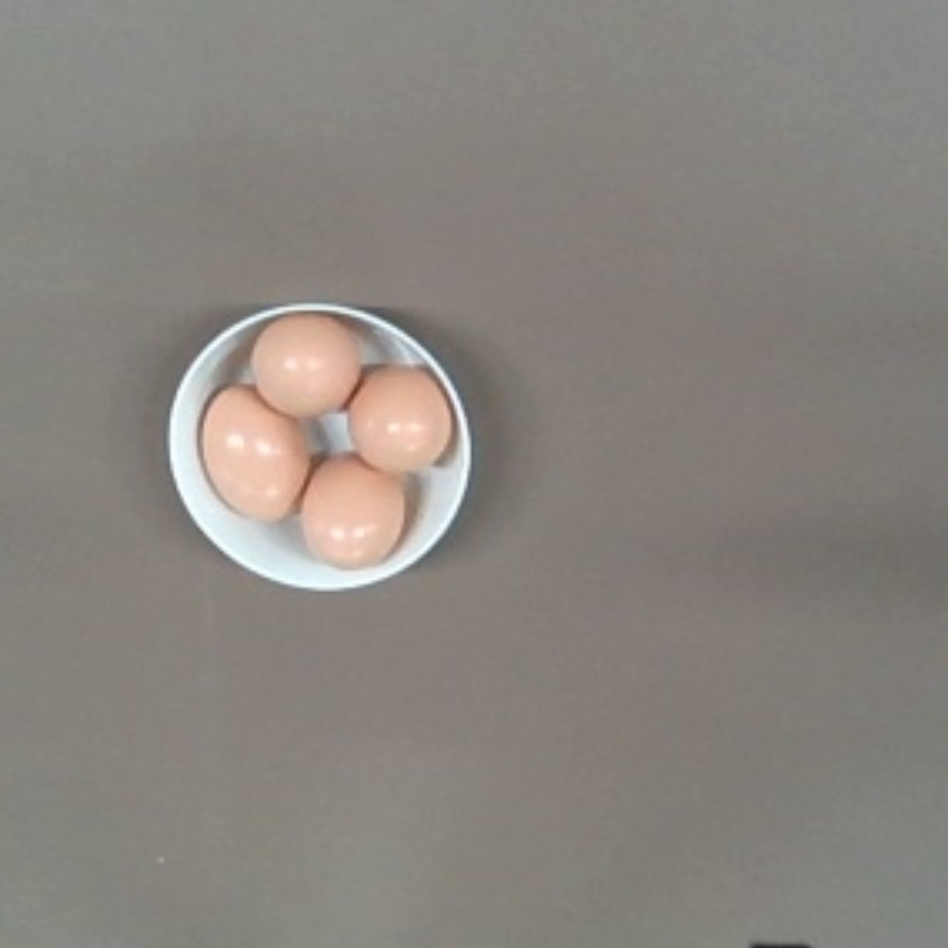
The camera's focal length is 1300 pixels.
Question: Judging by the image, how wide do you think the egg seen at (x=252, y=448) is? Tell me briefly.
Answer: The egg seen at (x=252, y=448) has a width of 4.8 centimetres.

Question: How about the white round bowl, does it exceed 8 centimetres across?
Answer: yep

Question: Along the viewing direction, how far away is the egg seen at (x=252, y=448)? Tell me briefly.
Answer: The egg seen at (x=252, y=448) lies at roughly 51.2 centimetres from the camera.

